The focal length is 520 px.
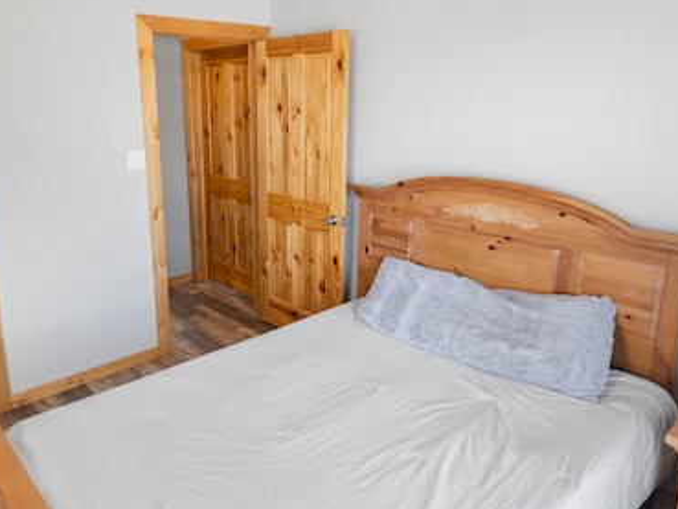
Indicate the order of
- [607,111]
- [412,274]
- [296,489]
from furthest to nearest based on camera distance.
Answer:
1. [412,274]
2. [607,111]
3. [296,489]

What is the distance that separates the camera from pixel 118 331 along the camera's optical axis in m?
3.09

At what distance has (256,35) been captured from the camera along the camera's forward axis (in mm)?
3358

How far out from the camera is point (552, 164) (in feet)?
7.90

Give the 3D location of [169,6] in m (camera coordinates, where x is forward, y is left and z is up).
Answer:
(2.89, 1.02, 1.49)

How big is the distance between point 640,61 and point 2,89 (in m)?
2.85

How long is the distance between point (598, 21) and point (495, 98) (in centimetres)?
51

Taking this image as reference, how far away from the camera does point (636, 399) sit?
2.06 m

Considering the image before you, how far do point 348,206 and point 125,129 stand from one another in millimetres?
1418

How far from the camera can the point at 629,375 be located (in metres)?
2.24

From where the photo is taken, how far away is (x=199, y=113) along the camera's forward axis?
14.3 feet

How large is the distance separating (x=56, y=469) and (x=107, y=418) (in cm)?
27

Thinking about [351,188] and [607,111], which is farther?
[351,188]

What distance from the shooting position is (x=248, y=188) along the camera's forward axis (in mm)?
4128

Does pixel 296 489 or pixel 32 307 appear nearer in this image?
pixel 296 489

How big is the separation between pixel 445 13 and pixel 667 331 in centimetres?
172

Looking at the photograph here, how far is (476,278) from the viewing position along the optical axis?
104 inches

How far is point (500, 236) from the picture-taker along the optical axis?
2520 mm

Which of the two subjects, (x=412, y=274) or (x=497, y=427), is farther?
(x=412, y=274)

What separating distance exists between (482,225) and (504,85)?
664mm

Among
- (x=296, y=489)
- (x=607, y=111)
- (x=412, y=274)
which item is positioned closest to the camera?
(x=296, y=489)

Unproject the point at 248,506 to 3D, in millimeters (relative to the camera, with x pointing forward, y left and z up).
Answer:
(1461, 257, -689)

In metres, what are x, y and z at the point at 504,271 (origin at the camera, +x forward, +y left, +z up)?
(2.54, -0.76, -0.07)
